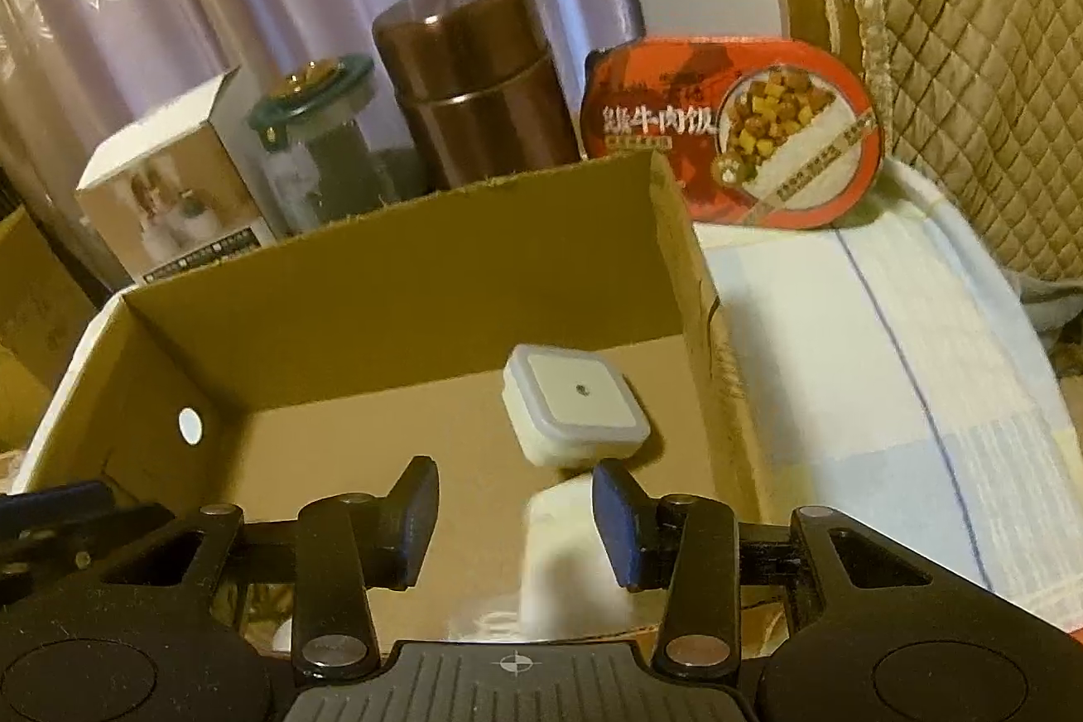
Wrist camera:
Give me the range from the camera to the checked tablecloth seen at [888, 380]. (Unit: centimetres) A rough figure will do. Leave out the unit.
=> 29
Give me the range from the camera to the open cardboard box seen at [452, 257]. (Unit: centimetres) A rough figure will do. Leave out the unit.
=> 31
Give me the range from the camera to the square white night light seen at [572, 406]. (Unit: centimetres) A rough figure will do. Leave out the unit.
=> 29
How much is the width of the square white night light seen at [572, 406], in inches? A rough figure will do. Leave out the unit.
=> 3
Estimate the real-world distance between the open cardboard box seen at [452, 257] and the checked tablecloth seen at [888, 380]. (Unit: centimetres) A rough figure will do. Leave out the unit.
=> 24
